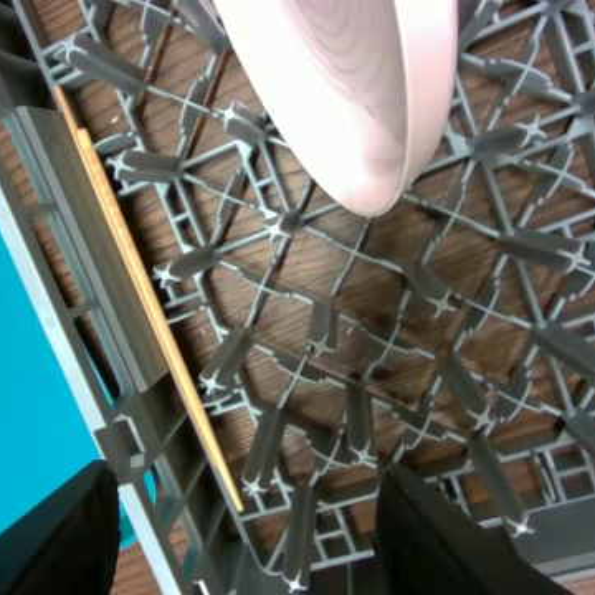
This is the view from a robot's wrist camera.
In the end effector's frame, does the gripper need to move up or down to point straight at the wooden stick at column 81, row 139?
The gripper should go up.

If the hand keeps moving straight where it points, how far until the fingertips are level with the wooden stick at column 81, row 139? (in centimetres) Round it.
Still 23 centimetres.

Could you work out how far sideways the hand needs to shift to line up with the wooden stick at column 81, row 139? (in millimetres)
91 millimetres to the left, approximately.

